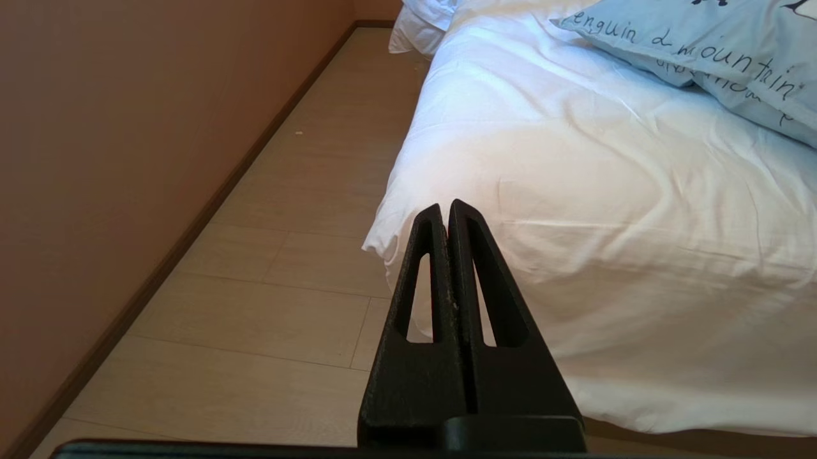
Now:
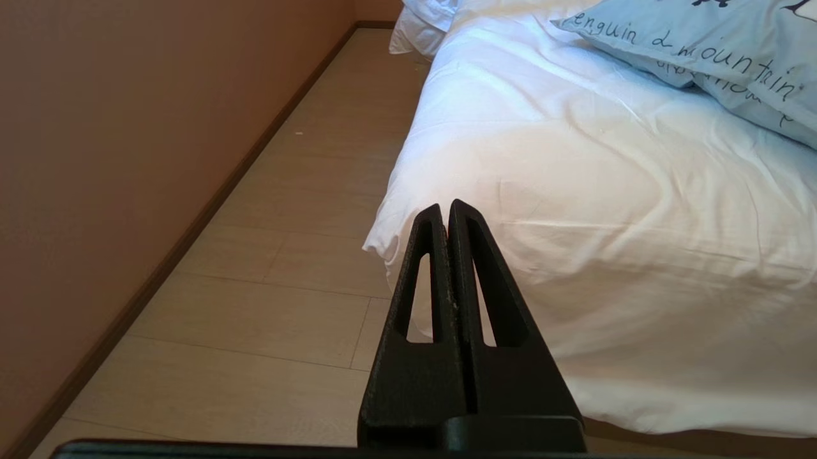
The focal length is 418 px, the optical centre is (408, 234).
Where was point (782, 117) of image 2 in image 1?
[782, 116]
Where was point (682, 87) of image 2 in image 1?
[681, 86]
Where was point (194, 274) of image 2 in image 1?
[194, 274]
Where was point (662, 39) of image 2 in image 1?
[662, 38]
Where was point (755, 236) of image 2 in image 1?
[755, 235]
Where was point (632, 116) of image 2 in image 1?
[632, 115]
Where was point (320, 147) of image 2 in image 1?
[320, 147]
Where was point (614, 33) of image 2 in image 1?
[613, 32]
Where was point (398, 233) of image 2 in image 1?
[398, 233]
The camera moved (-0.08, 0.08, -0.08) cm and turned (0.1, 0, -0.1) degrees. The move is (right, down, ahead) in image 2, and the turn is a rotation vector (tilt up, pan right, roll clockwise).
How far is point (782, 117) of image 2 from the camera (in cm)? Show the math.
In image 1: (782, 116)
Lens distortion: small
Without the rotation = (782, 116) rotated by (-0.1, 0, 0.1) degrees = (782, 117)
Parallax in x = 782 - 782 = 0 px, too small to triangulate
Depth by eye ≈ 45.0 cm
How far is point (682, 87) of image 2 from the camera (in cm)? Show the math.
In image 1: (681, 86)
Lens distortion: small
Without the rotation = (681, 86) rotated by (-0.1, 0, 0.1) degrees = (681, 87)
Parallax in x = 681 - 682 = -1 px, too small to triangulate
Depth by eye ≈ 57.3 cm
